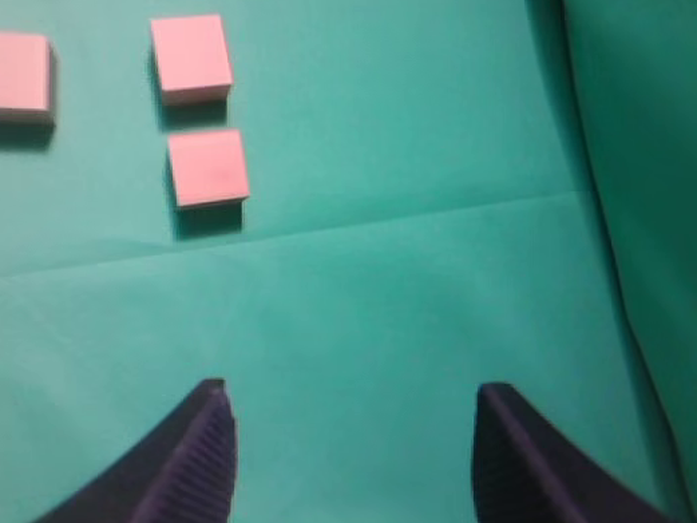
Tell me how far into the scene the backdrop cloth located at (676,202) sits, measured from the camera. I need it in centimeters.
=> It's 32 centimeters away.
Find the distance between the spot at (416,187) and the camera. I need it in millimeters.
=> About 335 millimeters from the camera.
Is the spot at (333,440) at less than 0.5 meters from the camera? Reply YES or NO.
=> YES
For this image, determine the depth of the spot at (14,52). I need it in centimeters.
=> Its depth is about 26 centimeters.
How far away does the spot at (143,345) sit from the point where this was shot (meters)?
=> Looks like 0.30 meters.
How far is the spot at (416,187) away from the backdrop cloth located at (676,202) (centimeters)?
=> That's roughly 13 centimeters.
